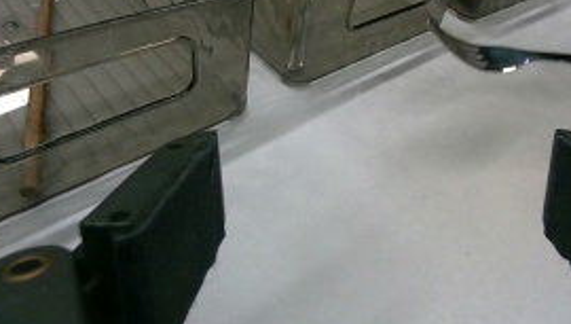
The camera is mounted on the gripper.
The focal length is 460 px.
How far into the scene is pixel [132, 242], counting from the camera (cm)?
7 centimetres.

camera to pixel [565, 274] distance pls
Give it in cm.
21 centimetres.

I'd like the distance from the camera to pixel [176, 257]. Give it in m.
0.08 metres.

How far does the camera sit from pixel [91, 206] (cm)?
21 centimetres.

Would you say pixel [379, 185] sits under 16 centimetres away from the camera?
No.

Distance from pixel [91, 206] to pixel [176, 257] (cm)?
14 centimetres.

